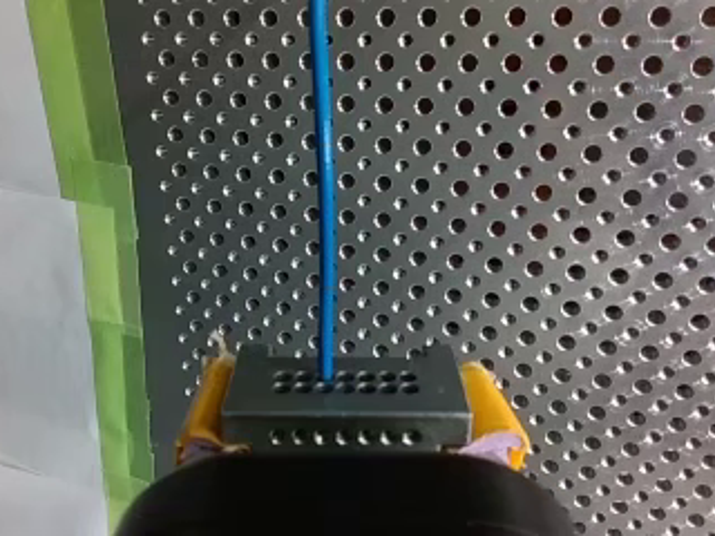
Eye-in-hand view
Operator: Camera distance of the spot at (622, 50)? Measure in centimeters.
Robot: 31 centimeters
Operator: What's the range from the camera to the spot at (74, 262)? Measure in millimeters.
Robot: 431 millimeters
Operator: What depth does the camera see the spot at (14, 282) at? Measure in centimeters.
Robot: 46 centimeters
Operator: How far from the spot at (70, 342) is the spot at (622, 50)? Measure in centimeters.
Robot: 38 centimeters
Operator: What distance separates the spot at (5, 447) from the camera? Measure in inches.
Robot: 21 inches
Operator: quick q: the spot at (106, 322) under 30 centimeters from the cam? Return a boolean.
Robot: false
